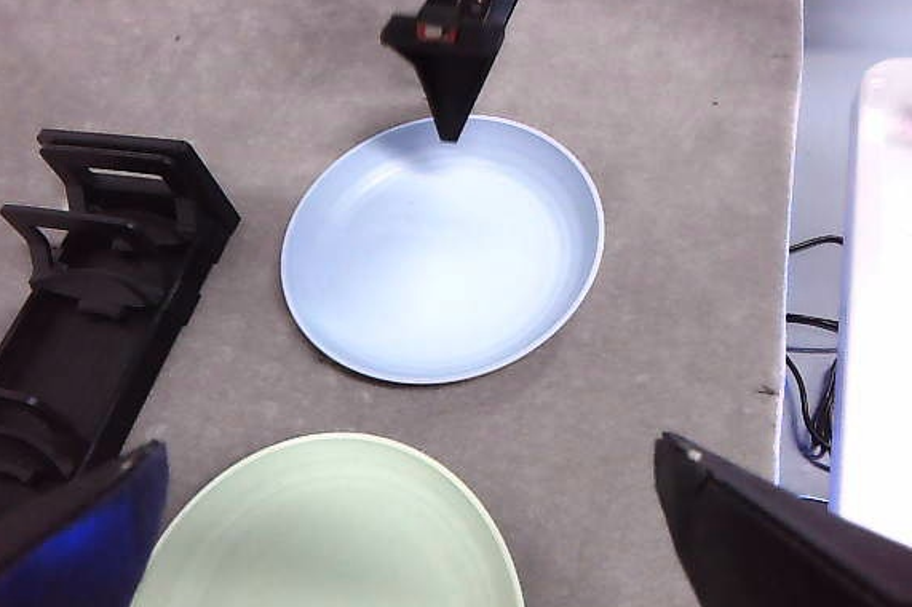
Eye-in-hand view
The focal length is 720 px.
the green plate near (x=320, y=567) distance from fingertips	26.9 centimeters
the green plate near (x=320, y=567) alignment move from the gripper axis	4.8 centimeters left, 18.3 centimeters down
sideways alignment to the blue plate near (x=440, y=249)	1.7 centimeters right
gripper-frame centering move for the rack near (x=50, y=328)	24.6 centimeters left, 11.0 centimeters down
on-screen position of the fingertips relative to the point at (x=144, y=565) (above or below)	above
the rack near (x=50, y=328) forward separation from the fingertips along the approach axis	34.5 centimeters
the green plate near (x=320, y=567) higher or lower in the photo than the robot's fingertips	lower
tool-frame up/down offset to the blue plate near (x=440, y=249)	5.3 centimeters down
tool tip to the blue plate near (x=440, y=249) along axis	33.6 centimeters
